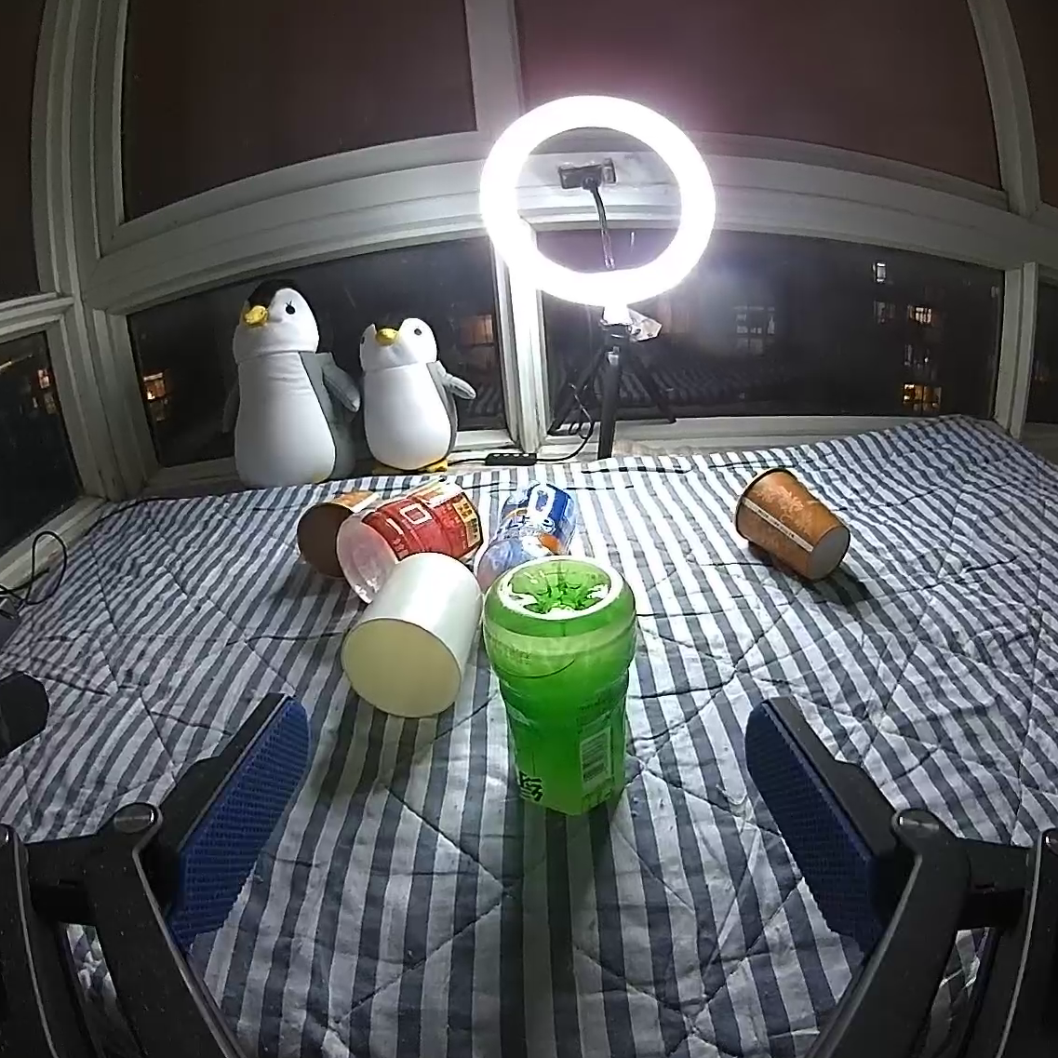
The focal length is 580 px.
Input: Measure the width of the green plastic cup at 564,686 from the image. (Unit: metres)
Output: 0.056
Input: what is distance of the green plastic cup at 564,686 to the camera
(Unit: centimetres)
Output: 22.9
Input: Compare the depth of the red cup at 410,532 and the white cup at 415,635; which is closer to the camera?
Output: white cup
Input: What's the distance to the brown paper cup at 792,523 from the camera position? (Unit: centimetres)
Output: 42.8
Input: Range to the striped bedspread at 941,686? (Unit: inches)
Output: 11.9
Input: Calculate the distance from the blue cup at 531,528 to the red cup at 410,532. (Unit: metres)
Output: 0.091
